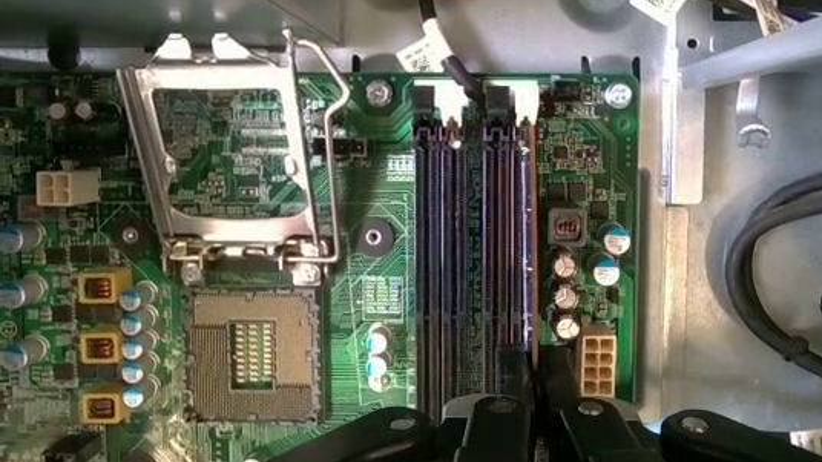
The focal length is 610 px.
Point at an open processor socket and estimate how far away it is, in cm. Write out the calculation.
Location: (244, 353)
Endpoints: (187, 356), (318, 356)
Size in the image = 318 − 187 = 131 px
Real size ≈ 4.0 cm
Distance = focal length × real size ÷ size in the image = 610 × 4.0 ÷ 131 = 18.6 cm
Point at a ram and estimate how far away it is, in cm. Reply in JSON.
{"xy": [532, 247], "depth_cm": 17.3}
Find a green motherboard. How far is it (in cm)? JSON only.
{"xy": [368, 292], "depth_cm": 18.6}
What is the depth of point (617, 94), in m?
0.183
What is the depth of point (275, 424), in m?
0.188
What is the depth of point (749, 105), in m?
0.177
